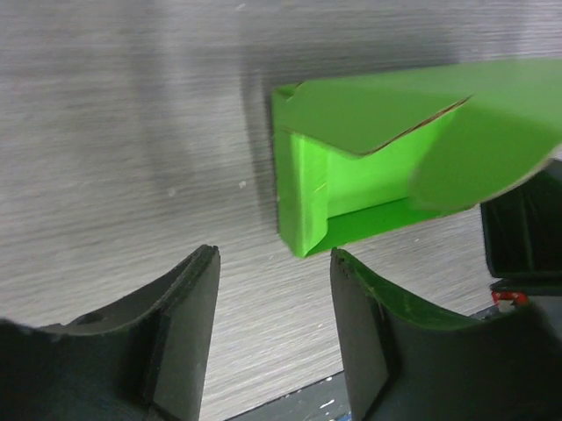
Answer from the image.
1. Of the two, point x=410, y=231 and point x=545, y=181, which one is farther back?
Point x=410, y=231.
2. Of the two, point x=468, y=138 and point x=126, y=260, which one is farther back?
Point x=126, y=260.
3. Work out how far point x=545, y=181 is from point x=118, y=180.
0.200 meters.
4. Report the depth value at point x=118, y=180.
0.148 meters.
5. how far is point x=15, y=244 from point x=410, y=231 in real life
0.226 meters.
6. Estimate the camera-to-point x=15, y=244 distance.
0.140 meters.
